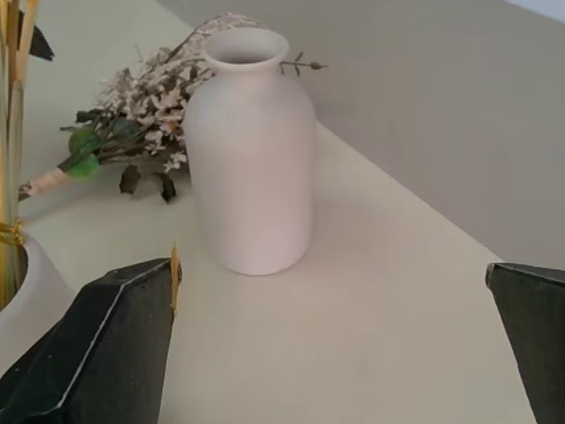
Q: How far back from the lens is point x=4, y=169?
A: around 0.159 m
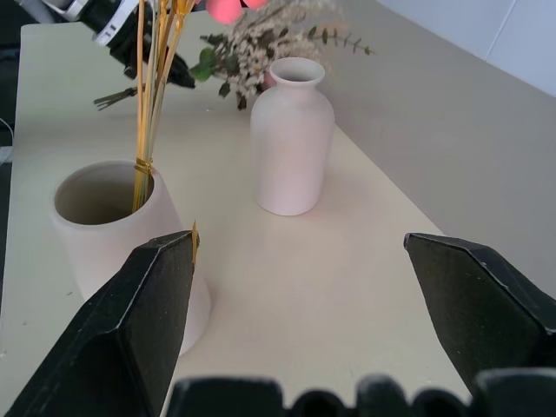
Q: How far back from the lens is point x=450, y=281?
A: around 0.081 m
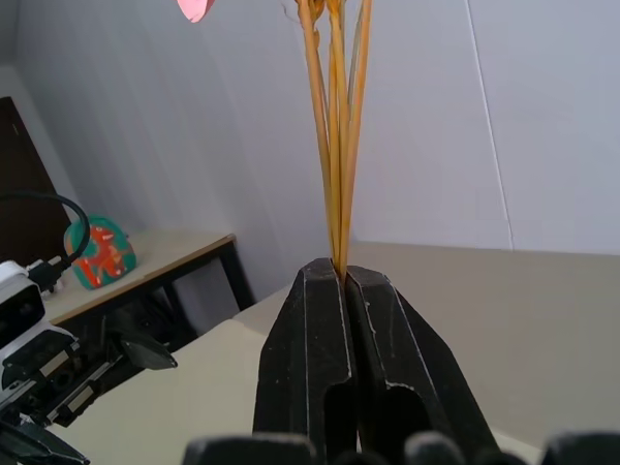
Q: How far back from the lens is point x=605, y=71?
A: around 0.527 m
